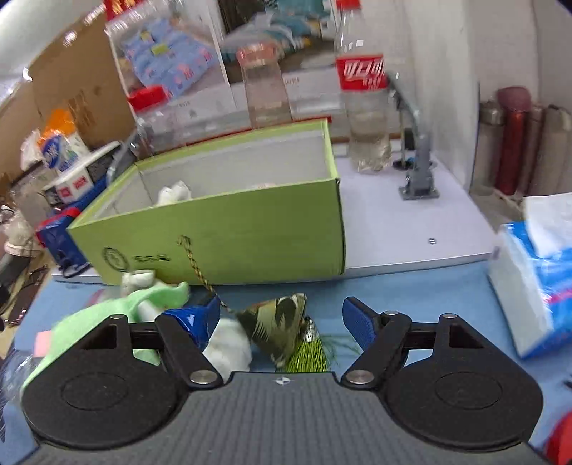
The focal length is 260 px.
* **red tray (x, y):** No red tray visible
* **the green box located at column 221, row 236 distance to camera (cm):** 20.3
